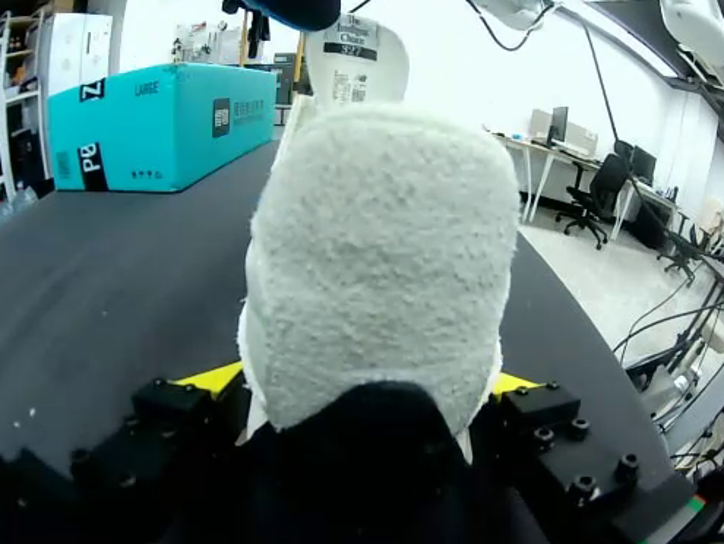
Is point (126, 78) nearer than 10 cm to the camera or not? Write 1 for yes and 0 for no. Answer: 0
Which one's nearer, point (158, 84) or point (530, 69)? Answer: Point (158, 84)
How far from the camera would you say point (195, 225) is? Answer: 24.9 cm
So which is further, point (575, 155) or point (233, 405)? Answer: Point (575, 155)
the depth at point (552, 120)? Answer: 256.7 cm
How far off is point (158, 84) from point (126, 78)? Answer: 5.6 cm
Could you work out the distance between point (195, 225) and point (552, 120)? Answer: 357.2 cm
